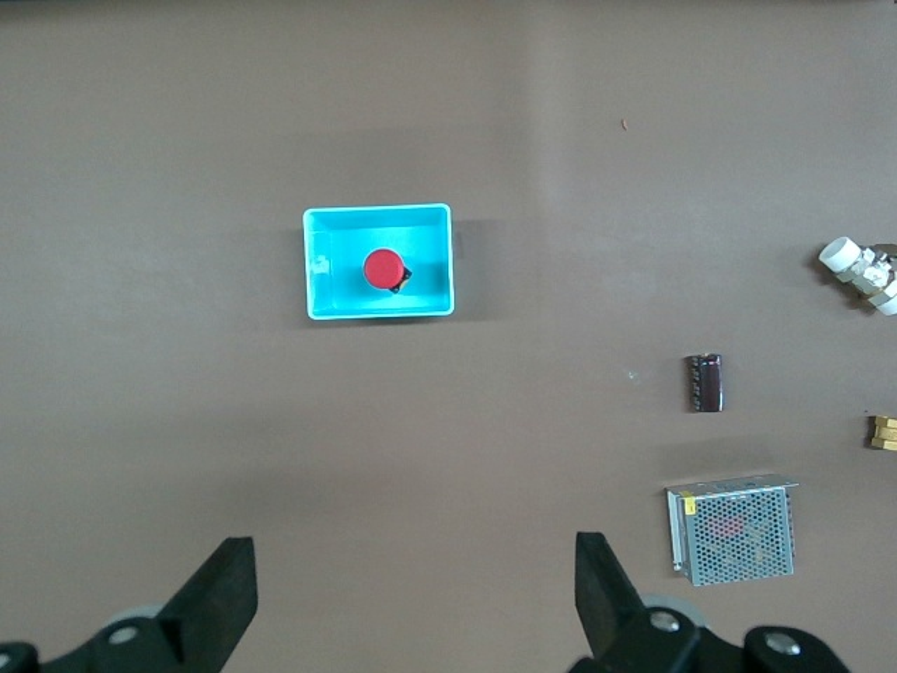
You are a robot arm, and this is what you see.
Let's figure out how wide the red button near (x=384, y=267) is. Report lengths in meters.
0.038 m.
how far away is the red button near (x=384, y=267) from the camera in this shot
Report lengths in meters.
0.522 m.
